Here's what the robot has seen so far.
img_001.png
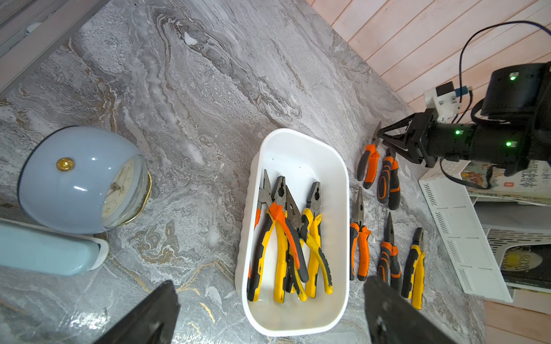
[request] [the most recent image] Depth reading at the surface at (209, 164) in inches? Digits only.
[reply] 11.1
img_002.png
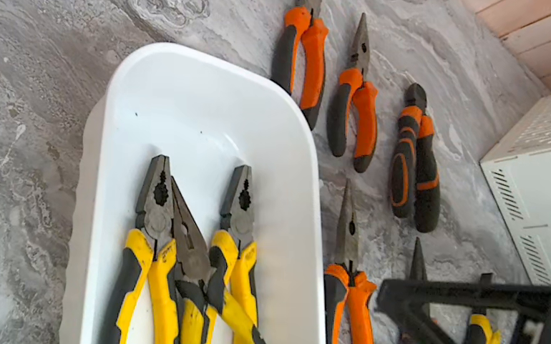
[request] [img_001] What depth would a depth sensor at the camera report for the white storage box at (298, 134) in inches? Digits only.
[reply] 11.3
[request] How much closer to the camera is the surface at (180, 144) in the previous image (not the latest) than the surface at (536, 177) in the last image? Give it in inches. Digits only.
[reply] 13.7
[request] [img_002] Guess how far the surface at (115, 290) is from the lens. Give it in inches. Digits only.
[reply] 11.1
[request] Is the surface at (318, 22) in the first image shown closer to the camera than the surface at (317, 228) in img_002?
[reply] Nope.
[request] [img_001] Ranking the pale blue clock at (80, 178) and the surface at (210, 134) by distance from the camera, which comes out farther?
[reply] surface at (210, 134)
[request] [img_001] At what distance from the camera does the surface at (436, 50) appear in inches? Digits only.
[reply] 19.1
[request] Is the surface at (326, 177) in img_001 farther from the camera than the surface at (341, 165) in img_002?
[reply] Nope.
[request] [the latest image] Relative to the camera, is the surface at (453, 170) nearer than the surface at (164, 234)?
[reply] Nope.
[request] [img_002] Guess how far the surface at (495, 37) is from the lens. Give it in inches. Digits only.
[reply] 31.8
